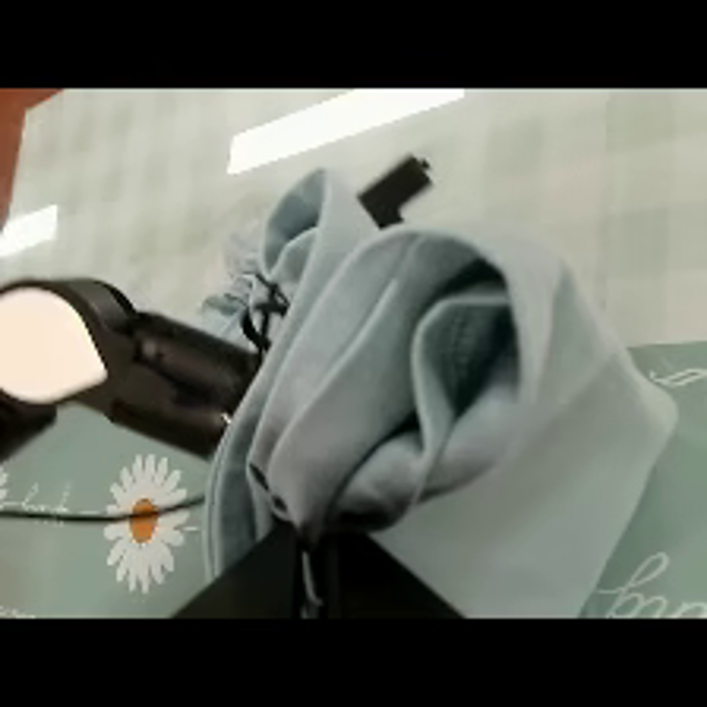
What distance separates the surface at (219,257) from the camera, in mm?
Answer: Looks like 636 mm.
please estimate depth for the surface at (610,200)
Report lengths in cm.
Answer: Approximately 41.7 cm.
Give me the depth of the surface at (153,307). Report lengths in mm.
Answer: Somewhere near 685 mm.
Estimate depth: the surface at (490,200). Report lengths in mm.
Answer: 468 mm.
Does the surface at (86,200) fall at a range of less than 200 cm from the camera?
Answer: yes
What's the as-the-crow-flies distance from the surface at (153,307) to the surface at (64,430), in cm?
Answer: Straight line: 17.5 cm.
